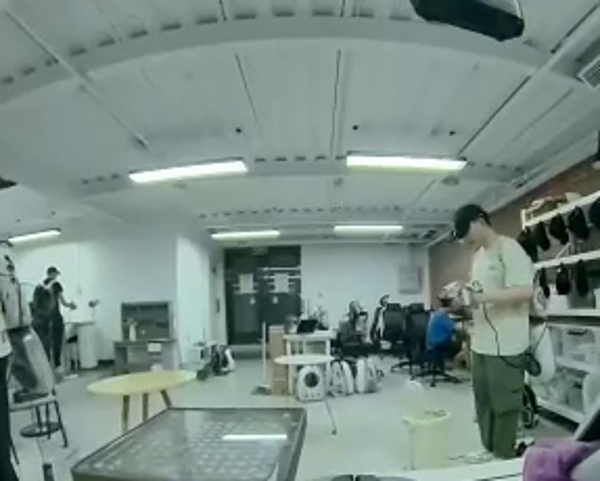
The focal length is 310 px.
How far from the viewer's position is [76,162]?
11.817ft

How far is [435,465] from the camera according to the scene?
1451 millimetres

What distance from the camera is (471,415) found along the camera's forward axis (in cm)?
242.2

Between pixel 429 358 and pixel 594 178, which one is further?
pixel 429 358

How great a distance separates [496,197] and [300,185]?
2.807 m

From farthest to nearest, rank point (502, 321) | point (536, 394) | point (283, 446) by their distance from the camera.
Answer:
point (536, 394) > point (502, 321) > point (283, 446)

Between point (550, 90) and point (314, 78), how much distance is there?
2.042 metres

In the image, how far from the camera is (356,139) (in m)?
3.547

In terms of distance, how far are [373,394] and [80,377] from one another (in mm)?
4658

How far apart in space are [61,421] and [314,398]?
8.669 feet

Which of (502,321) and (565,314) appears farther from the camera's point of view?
(565,314)

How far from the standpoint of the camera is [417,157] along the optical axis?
3.072 meters

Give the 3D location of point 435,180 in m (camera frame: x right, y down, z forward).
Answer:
(1.839, -0.888, 4.220)

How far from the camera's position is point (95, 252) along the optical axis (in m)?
4.930

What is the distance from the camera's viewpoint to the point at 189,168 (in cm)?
323.6

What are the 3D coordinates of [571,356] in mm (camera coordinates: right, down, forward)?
(2149, 813, 1835)

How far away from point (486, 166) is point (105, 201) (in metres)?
5.335

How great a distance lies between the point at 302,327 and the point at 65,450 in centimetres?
300.6

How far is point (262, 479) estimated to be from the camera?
0.615 metres

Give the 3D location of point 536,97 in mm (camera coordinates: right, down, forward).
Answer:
(2041, -1432, 2412)

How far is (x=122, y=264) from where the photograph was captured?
4856 millimetres

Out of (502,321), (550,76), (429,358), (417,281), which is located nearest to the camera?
(502,321)
